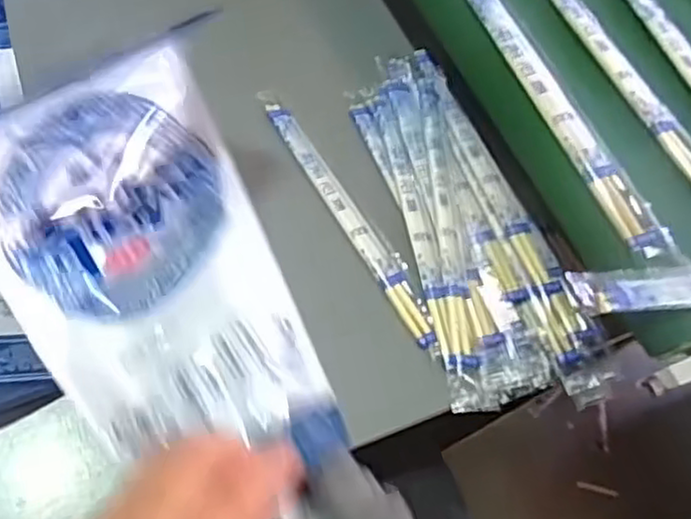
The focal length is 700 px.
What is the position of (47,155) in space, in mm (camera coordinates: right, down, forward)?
(-157, -55, 347)

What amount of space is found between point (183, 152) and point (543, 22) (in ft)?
0.76

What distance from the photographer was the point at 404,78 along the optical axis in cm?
49.1

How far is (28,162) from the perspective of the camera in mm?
340

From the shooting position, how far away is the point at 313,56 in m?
0.56

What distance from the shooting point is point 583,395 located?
43.5 centimetres

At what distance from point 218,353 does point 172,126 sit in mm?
138

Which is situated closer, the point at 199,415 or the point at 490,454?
the point at 199,415

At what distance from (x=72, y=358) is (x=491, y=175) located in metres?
0.28

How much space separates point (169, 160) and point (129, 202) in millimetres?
33

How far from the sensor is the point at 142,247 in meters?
0.36

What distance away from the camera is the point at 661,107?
41.6cm

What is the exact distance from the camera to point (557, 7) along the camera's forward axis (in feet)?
1.44

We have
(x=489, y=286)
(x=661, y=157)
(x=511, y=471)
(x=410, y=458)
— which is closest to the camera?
(x=661, y=157)

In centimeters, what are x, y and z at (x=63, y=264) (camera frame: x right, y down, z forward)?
(-14.6, 0.3, 34.5)

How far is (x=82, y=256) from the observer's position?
350 millimetres

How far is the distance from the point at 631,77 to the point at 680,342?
0.15m

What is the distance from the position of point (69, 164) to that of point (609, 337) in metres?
0.33

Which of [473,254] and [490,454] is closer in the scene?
[473,254]

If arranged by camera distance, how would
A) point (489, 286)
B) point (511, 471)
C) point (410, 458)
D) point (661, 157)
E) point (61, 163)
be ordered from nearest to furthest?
point (61, 163) → point (661, 157) → point (489, 286) → point (410, 458) → point (511, 471)

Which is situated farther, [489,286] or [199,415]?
[489,286]

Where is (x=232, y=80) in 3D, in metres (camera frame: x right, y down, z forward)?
(-0.095, -0.151, 0.570)

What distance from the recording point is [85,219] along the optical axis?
35.8 centimetres
